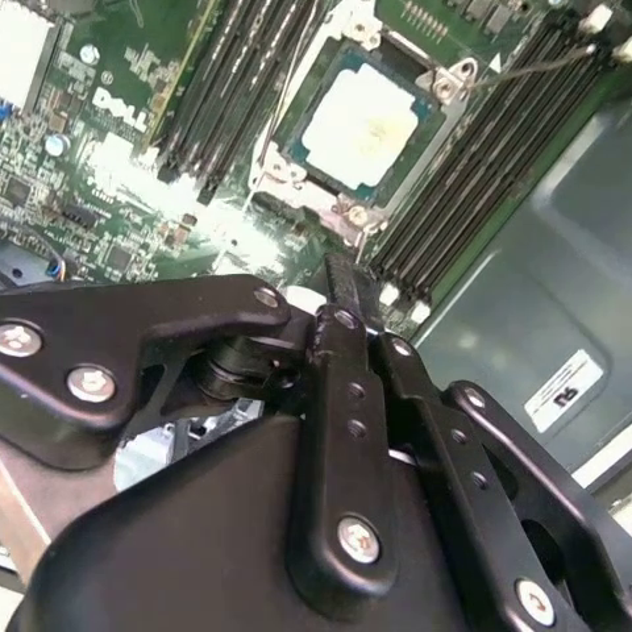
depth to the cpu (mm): 240
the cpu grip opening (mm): 44
